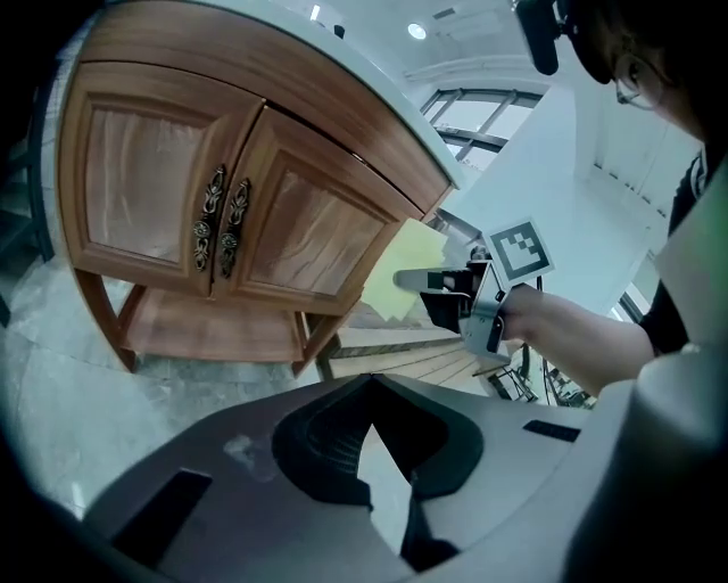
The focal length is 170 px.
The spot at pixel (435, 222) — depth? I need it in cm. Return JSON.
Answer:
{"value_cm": 230.5}
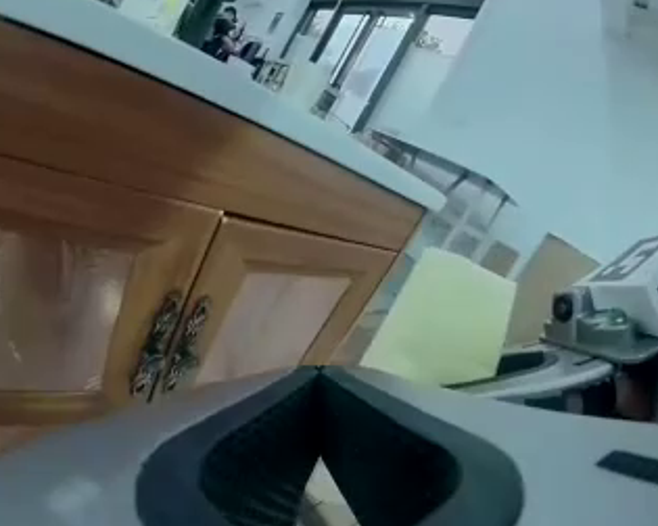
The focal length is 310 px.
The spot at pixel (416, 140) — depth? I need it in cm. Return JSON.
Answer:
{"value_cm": 270.8}
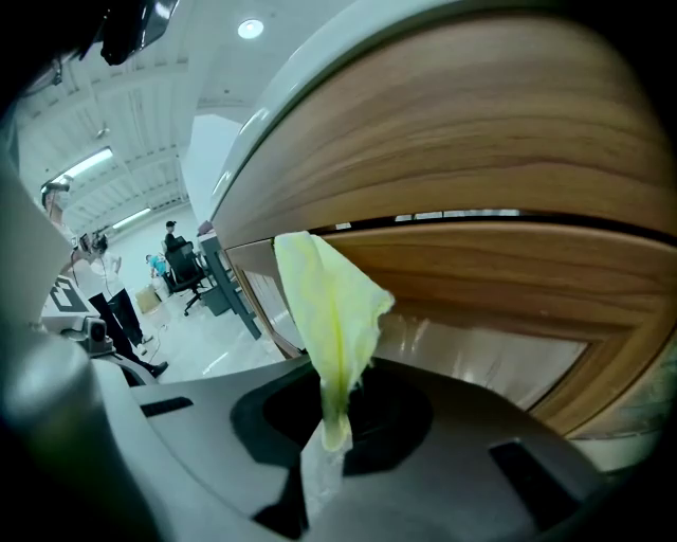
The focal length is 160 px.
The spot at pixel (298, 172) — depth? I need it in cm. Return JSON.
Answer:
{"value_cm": 8.1}
